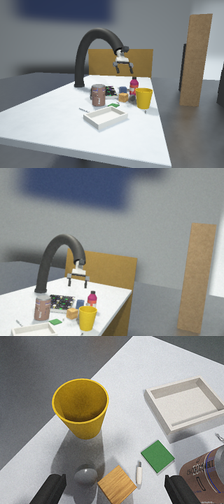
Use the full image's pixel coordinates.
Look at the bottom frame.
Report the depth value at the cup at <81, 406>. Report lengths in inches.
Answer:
The cup at <81, 406> sits about 12.2 in away.
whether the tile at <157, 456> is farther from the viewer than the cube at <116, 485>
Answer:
yep
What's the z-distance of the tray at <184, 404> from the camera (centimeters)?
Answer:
Roughly 36.0 cm from the viewpoint.
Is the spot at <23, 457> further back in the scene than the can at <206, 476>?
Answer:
yep
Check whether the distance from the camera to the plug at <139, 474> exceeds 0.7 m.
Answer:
nope
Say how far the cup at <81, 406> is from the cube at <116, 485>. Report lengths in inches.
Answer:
approx 6.6 in
